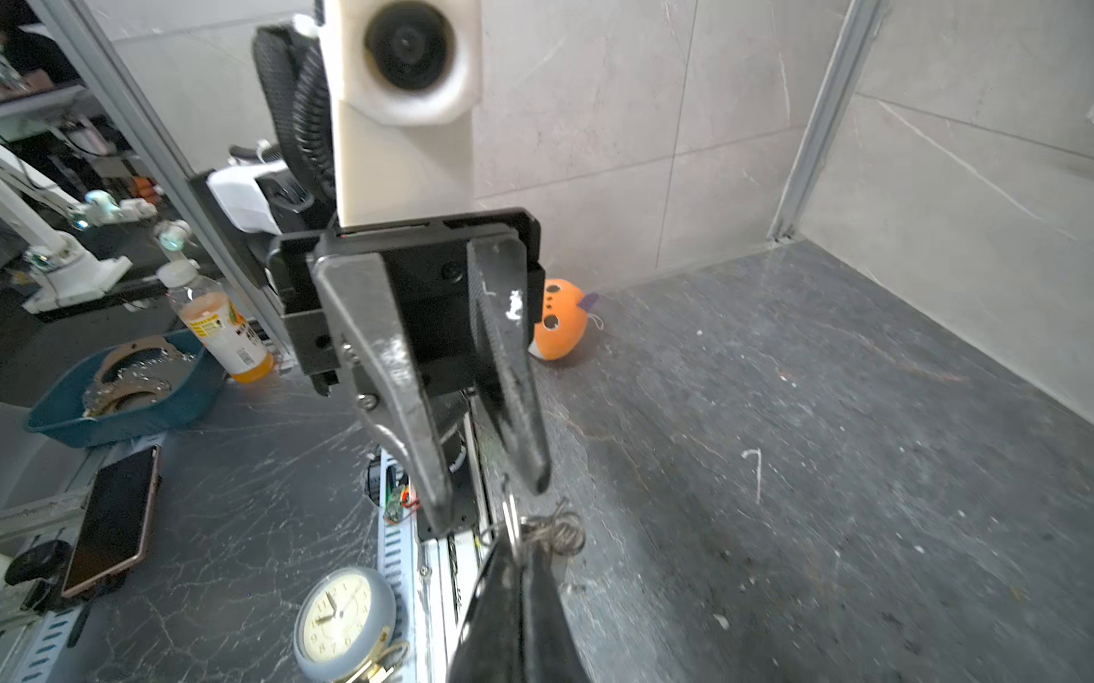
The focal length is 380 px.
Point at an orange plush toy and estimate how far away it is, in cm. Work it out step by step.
Position in the image: (559, 328)
Edge pixels: (553, 360), (571, 283)
Span in pixels = sqrt((571 - 553)^2 + (360 - 283)^2) = 79 px
Physical span ≈ 11.3 cm
Distance = focal length * physical span / span in pixels = 380 * 11.3 / 79 = 54.4 cm
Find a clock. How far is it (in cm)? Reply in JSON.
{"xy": [343, 621], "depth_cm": 35.3}
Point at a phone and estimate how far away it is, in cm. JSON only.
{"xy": [115, 519], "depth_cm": 47.0}
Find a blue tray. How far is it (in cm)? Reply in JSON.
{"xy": [124, 390], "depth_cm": 61.7}
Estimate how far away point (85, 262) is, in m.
0.90
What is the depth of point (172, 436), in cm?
58.4
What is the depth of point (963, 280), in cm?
56.1
